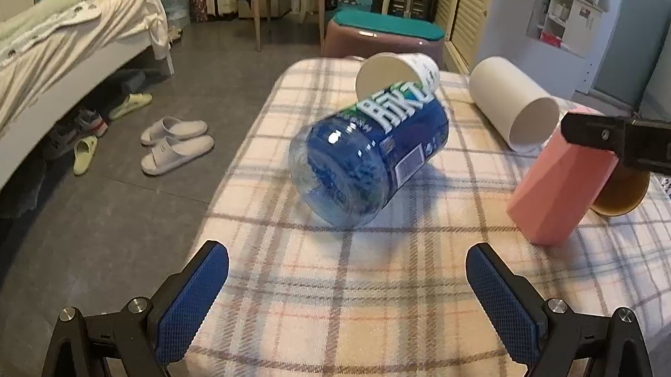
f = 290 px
For someone standing across from the camera and looking straight back at it, is the blue-labelled plastic bottle at x=350, y=161 to the left or right of the pink cup at x=567, y=176?
a) right
b) left
Answer: a
Which way should I push the blue-labelled plastic bottle at x=350, y=161 to get it farther from the white cup at x=523, y=113: right or left, from the camera's view?
a) right
b) left
Answer: b
Suppose a robot must pull the white cup at x=523, y=113, not push it, so it lines up with the image centre. Which side of the white cup at x=523, y=113 should the gripper hold, left or right?
a) left
b) right
Answer: a
Measured horizontally, which side edge of the photo is a shorter distance from the pink cup at x=567, y=176: left or right?
a) left
b) right
Answer: b
